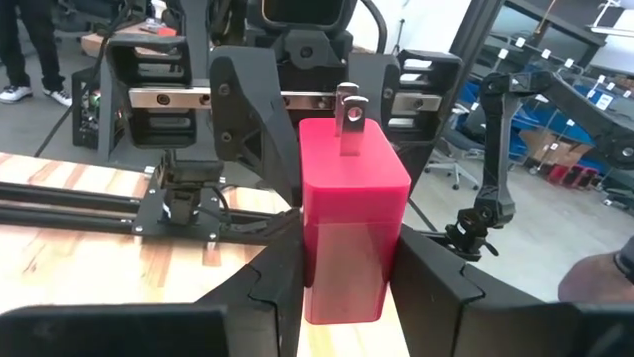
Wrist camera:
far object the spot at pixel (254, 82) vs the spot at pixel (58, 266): spot at pixel (58, 266)
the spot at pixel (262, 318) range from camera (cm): 5.0
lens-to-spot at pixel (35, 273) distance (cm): 39.6
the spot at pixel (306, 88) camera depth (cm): 18.1
